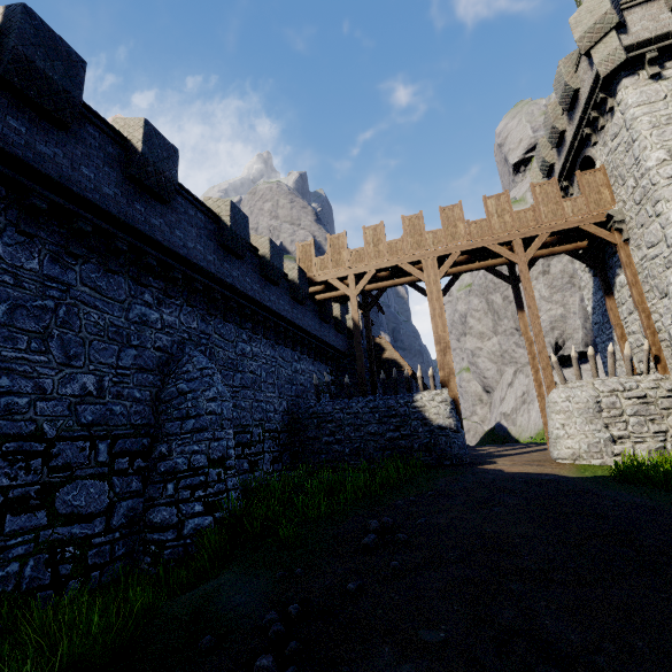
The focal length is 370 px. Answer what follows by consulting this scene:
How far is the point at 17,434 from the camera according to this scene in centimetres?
686

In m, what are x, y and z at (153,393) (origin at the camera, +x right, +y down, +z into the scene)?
(-5.05, 1.59, 10.08)

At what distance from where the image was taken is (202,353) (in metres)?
12.3

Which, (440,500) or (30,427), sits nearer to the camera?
(30,427)

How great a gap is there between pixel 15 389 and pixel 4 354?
70 cm

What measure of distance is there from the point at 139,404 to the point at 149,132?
24.4 feet

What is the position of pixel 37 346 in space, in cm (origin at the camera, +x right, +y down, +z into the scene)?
(-611, 21, 742)

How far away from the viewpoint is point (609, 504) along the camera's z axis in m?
8.24

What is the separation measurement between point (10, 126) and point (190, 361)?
6538 millimetres

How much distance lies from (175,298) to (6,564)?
7.13 metres

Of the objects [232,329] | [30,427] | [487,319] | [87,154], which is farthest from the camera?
[487,319]

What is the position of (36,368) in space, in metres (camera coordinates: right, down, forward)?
(-6.06, 0.65, 7.34)

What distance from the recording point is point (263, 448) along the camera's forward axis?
1510 cm

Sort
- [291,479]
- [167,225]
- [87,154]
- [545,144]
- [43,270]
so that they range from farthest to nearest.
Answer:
[545,144], [291,479], [167,225], [87,154], [43,270]

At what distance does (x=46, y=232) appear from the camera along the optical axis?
7.94m

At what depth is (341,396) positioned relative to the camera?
25.0 meters

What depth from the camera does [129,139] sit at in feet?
32.6

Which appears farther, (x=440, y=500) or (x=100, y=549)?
(x=440, y=500)

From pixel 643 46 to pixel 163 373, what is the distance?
66.8ft

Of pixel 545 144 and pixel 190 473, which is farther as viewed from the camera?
pixel 545 144

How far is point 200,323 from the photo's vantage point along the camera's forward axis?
40.9 ft

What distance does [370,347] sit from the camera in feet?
68.8

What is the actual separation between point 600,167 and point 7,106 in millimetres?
20753
